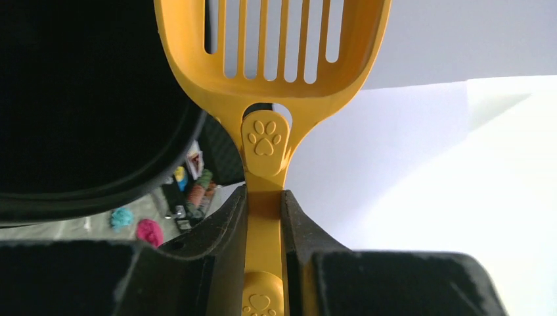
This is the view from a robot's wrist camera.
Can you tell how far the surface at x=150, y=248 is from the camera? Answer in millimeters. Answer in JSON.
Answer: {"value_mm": 40}
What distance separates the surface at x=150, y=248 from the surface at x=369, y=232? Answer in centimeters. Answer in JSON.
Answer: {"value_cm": 104.2}
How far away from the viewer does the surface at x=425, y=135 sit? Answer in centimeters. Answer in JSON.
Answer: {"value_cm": 96.1}
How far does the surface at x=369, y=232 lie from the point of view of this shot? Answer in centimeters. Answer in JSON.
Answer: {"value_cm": 99.4}
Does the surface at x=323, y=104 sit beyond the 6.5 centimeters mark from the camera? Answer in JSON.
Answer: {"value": true}
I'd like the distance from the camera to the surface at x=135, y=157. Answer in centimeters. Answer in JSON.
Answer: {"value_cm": 14.9}
